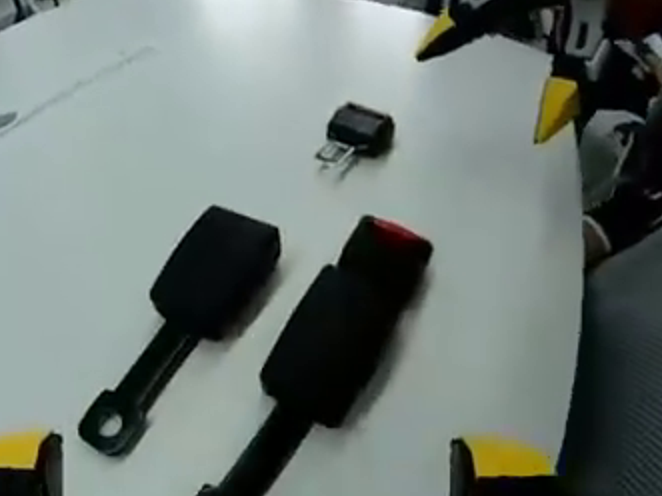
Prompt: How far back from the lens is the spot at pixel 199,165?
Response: About 32 centimeters

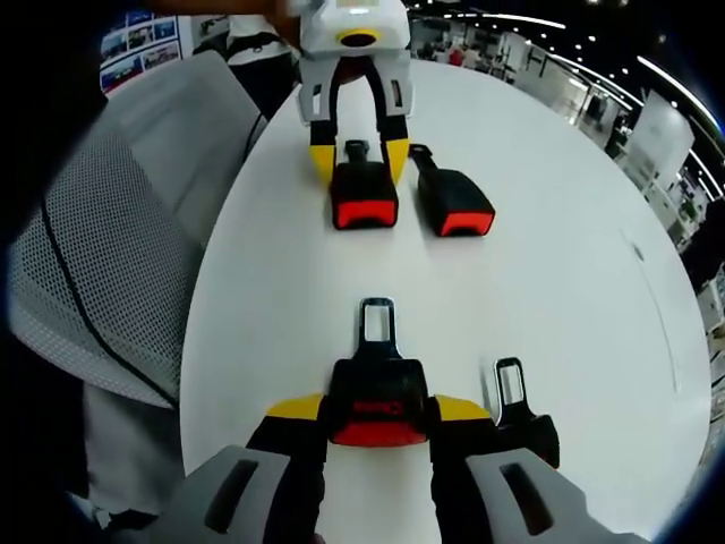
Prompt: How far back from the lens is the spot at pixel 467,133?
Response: About 32 centimeters

